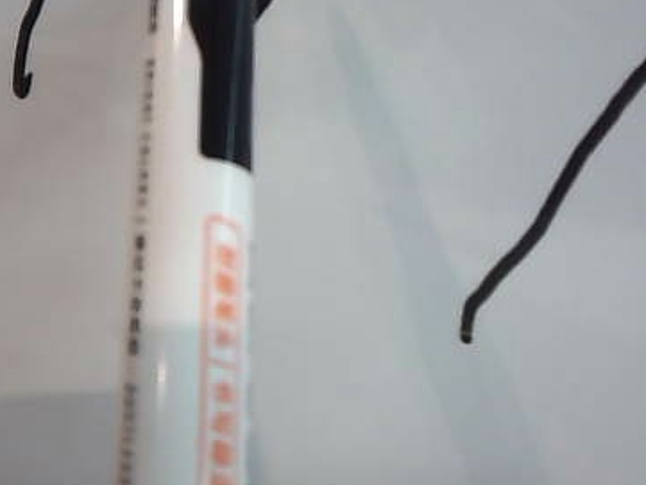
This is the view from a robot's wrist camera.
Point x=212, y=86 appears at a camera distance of 103 mm.
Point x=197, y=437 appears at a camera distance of 89 mm.
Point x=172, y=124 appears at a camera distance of 101 mm.
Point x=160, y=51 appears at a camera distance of 104 mm.
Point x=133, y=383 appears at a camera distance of 92 mm.
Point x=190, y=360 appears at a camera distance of 92 mm.
